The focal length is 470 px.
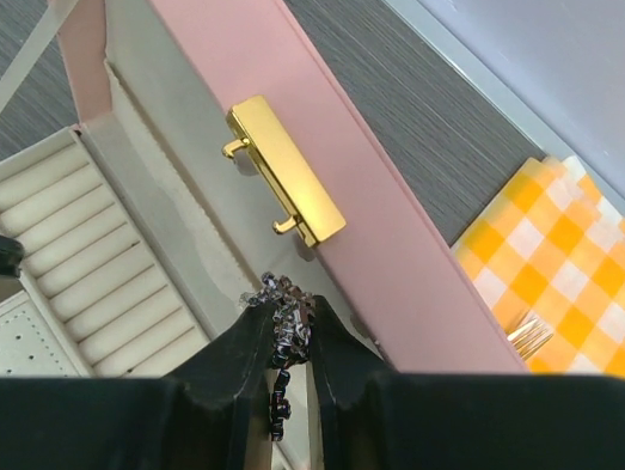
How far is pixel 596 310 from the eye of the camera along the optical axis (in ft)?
1.215

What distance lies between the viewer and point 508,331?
355 millimetres

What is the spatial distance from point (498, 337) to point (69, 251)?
226 mm

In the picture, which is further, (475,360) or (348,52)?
(348,52)

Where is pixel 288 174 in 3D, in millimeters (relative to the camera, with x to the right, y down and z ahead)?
(-5, -12, 92)

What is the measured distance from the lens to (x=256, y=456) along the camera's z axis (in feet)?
0.243

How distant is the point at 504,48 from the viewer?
0.392m

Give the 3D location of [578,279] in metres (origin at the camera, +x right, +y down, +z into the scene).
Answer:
(0.210, 0.035, 0.372)

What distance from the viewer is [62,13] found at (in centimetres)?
17.4

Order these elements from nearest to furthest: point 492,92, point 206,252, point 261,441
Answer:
1. point 261,441
2. point 206,252
3. point 492,92

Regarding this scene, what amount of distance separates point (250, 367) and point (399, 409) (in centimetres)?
5.5

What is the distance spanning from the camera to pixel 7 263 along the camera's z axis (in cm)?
8.9

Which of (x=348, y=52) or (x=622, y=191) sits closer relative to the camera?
(x=348, y=52)

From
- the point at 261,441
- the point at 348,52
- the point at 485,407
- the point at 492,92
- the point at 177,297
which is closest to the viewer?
the point at 485,407

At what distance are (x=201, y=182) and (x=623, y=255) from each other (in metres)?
0.351

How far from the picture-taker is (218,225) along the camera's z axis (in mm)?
210

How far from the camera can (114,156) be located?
0.250 m

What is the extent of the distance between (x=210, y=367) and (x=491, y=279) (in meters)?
0.315

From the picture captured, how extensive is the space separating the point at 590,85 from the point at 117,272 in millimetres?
364

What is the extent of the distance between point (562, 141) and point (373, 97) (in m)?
0.171

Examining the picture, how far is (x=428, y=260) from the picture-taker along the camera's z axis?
0.332 feet

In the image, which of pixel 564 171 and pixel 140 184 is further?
pixel 564 171

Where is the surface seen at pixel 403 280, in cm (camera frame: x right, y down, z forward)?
(1.9, 1.0, 9.8)
